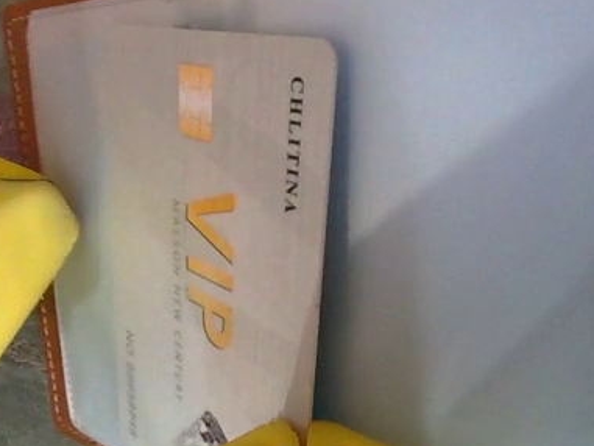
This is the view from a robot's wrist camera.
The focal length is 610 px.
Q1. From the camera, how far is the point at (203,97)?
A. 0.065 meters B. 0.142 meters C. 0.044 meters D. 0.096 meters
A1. D.

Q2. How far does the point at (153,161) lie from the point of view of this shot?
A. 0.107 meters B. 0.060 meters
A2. A.

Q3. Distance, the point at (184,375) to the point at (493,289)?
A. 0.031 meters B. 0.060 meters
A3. B.

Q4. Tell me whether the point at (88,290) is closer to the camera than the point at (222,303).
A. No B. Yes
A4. A.

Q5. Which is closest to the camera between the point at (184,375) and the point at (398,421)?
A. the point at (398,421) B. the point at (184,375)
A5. A.

